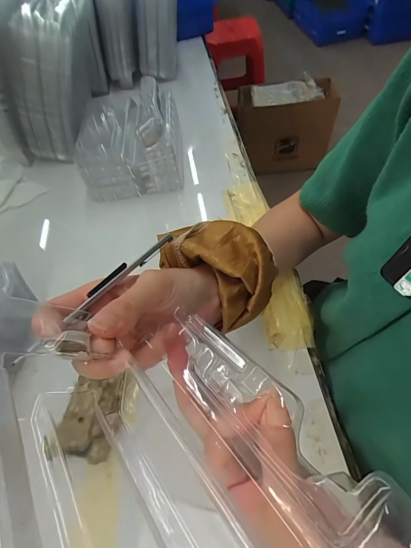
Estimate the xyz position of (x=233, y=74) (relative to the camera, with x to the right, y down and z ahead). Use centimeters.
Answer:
(15.7, -110.2, 167.9)

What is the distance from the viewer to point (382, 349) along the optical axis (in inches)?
8.13

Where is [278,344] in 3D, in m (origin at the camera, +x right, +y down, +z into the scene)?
(0.078, 0.076, 0.327)

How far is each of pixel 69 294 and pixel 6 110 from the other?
41.7cm

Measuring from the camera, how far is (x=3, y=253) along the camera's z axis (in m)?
0.522

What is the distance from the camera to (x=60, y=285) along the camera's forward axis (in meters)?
0.600

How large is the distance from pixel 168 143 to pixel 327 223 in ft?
0.780

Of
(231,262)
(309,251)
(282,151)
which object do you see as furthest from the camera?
(282,151)

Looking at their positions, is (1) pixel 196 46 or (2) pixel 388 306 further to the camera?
(1) pixel 196 46

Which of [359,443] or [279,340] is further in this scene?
[279,340]

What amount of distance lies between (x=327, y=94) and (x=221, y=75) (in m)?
0.600

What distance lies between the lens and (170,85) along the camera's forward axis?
0.677 metres

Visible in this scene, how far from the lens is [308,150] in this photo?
1.472 meters

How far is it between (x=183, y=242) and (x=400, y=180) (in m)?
0.160

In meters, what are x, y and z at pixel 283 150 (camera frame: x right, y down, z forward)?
(0.367, -0.580, 1.431)

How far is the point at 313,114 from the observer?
1.337 meters

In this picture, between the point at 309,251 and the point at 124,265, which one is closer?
the point at 124,265

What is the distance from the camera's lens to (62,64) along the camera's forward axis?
0.404 metres

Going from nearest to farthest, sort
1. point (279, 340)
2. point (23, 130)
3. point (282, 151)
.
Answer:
1. point (279, 340)
2. point (23, 130)
3. point (282, 151)

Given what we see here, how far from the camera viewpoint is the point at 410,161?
0.647ft

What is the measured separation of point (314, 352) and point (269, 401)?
0.188m

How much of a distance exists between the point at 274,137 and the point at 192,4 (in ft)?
2.475

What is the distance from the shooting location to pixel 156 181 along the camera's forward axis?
17.82 inches
